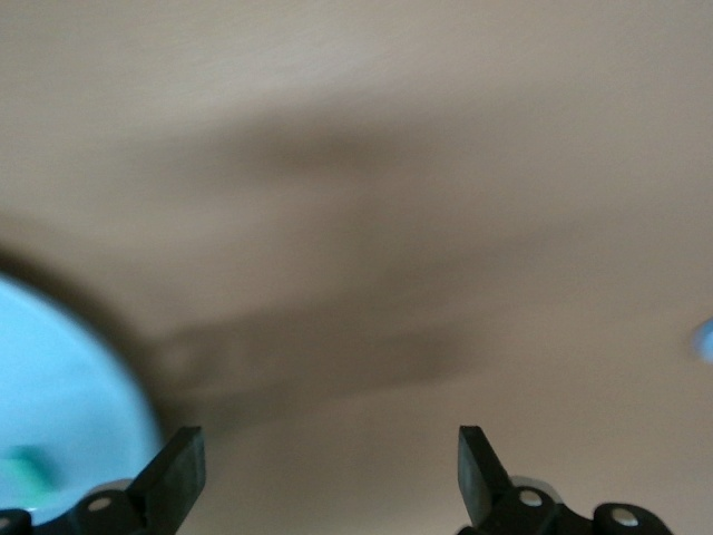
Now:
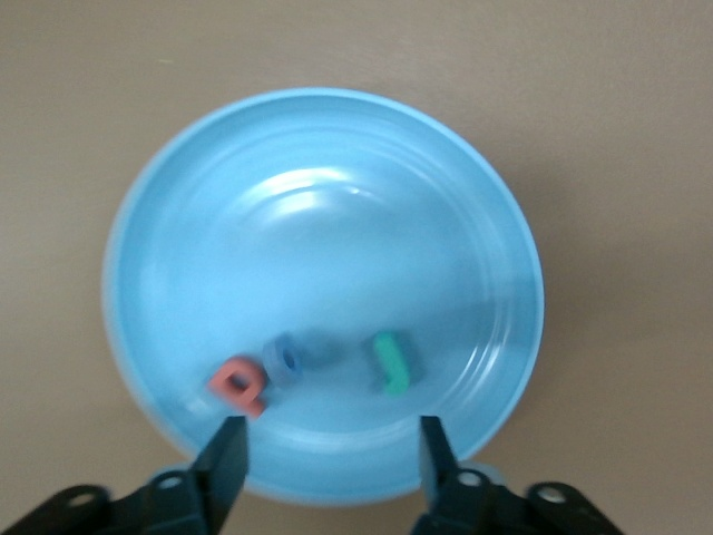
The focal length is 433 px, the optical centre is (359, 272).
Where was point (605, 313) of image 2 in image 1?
[250, 422]
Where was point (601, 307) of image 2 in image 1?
[244, 417]
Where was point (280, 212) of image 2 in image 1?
out of view
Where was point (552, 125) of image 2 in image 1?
[159, 259]
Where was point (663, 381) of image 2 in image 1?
[315, 474]
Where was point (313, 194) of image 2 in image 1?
out of view
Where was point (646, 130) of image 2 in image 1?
[257, 265]
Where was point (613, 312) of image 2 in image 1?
[257, 421]
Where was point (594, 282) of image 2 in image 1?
[233, 397]
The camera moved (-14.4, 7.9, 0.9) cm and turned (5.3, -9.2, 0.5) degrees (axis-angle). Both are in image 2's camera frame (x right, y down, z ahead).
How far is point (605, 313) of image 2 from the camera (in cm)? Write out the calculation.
In image 1: (250, 422)
Lens distortion: small
Corrected for the turn = (250, 422) rotated by (-5.3, 9.2, -0.5) degrees = (321, 464)
Shift in x = 321 - 605 = -284 px
Pixels from centre = 321 - 359 = -38 px
Depth = (focal length × move right - pixels from centre × move ahead) / shift = (433 × (-14.4) - (-38) × 0.9) / (-284) = (-6235.2 - (-34.2)) / (-284) = -6201 / (-284) = 21.8 cm
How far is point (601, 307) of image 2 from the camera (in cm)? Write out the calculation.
In image 1: (244, 417)
Lens distortion: small
Corrected for the turn = (244, 417) rotated by (-5.3, 9.2, -0.5) degrees = (315, 459)
Shift in x = 315 - 601 = -286 px
Pixels from centre = 315 - 359 = -44 px
Depth = (focal length × move right - pixels from centre × move ahead) / shift = (433 × (-14.4) - (-44) × 0.9) / (-286) = (-6235.2 - (-39.6)) / (-286) = -6195.6 / (-286) = 21.7 cm
